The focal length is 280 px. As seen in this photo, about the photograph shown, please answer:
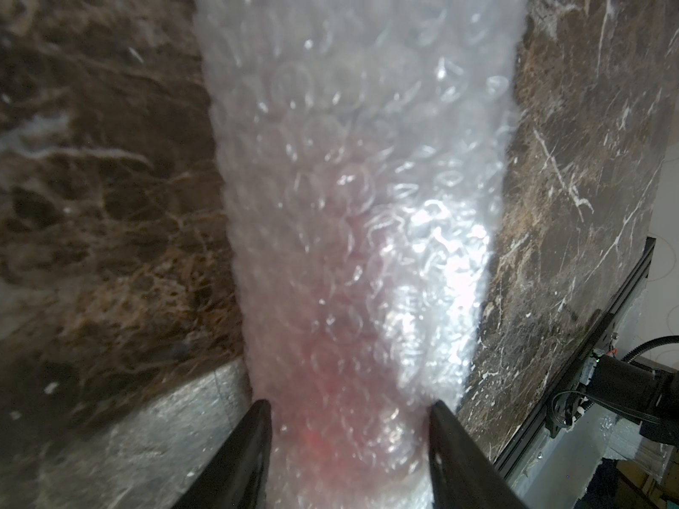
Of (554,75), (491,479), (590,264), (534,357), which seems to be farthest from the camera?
(590,264)

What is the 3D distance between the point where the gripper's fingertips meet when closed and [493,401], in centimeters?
22.9

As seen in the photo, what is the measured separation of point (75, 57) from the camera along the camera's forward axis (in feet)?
0.235

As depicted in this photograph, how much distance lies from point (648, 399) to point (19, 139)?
0.537 meters

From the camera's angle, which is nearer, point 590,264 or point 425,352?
point 425,352

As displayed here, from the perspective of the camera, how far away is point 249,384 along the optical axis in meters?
0.116

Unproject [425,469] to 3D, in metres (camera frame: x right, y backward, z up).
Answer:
(0.027, -0.090, -0.064)

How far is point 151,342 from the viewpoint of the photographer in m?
0.094

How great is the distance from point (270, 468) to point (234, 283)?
61 mm

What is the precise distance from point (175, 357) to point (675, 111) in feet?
2.337

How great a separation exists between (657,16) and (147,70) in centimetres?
46.2

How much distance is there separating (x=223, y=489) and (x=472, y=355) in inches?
7.98

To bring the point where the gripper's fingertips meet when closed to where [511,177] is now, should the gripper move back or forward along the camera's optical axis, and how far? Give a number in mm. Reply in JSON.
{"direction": "forward", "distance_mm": 99}

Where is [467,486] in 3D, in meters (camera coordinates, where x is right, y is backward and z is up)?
(0.029, -0.063, -0.049)

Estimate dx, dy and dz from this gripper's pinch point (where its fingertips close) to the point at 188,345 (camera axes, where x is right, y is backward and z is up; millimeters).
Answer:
(-55, -5, 21)

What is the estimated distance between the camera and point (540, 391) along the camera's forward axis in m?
0.330

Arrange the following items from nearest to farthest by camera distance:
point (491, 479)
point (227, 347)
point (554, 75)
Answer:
point (491, 479) < point (227, 347) < point (554, 75)

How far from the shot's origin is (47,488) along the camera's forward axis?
0.087 m

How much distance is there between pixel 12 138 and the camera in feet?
0.227

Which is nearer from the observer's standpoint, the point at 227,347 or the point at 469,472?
the point at 469,472

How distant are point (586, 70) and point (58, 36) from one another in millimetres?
317

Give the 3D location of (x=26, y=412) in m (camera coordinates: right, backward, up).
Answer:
(-0.087, -0.081, -0.041)

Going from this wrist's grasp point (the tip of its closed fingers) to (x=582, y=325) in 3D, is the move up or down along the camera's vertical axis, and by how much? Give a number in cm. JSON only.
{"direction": "down", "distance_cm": 3.7}

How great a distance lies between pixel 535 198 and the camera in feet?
0.718

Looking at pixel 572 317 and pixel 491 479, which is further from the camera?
pixel 572 317

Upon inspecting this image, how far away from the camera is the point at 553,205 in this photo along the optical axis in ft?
0.790

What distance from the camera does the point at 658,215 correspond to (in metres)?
0.497
